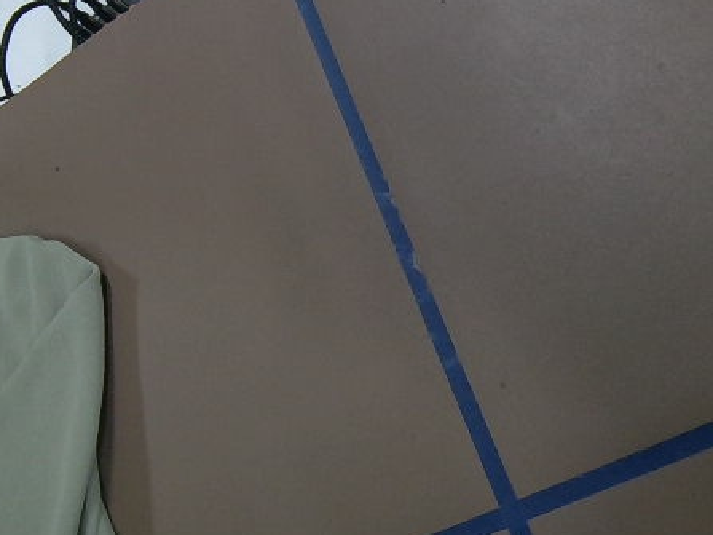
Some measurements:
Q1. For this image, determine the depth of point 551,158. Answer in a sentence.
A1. The depth is 37.2 cm.

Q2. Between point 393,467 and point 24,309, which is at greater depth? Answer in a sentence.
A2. Point 24,309 lies farther out.

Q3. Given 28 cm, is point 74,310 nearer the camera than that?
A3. no

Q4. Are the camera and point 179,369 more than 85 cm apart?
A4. no

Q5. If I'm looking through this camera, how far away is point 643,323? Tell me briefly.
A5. 33.9 cm.

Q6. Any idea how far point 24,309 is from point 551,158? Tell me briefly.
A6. approx 36.7 cm

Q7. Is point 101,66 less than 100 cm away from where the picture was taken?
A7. yes

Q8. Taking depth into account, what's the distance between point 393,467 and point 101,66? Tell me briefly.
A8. ~34.7 cm

